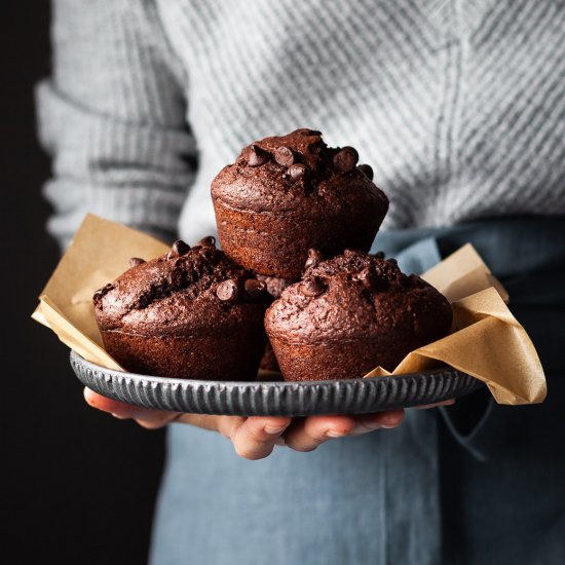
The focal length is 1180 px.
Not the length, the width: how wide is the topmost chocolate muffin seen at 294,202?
Roughly 3.0 inches.

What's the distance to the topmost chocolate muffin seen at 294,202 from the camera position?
Roughly 21.1 inches.

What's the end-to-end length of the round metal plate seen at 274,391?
Roughly 6.6 inches at its longest.

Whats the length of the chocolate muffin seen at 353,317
Roughly 3.1 inches at its longest.

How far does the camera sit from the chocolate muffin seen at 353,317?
I'd estimate 20.0 inches.

